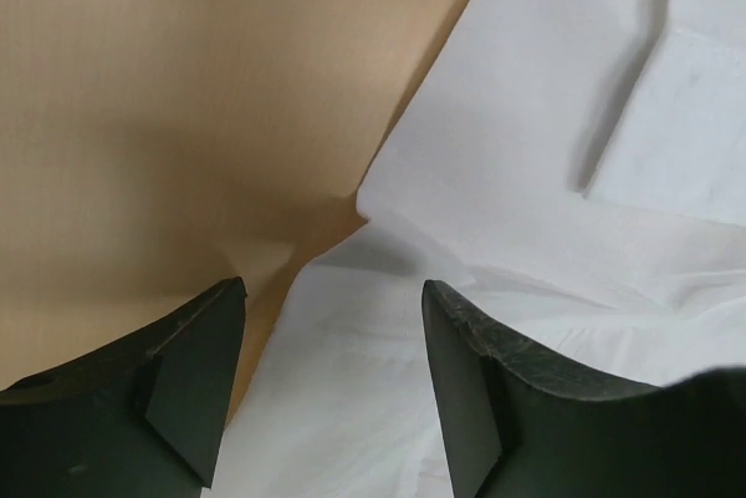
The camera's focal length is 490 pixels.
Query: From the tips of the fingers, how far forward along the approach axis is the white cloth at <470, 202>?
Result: Around 2.5 centimetres.
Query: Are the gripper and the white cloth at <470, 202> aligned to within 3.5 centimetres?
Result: No.
